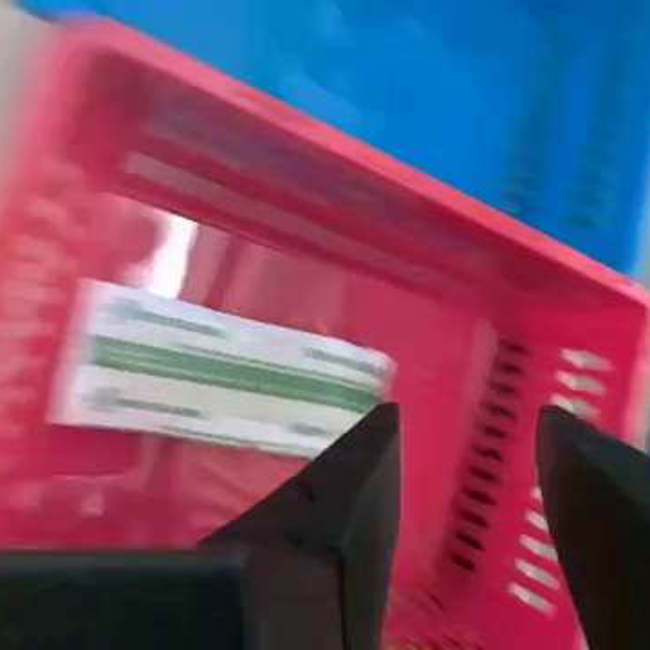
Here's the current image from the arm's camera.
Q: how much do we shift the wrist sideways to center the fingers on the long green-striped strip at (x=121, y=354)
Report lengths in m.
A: left 0.080 meters
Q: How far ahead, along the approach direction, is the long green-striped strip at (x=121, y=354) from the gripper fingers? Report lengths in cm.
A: 3.1 centimeters
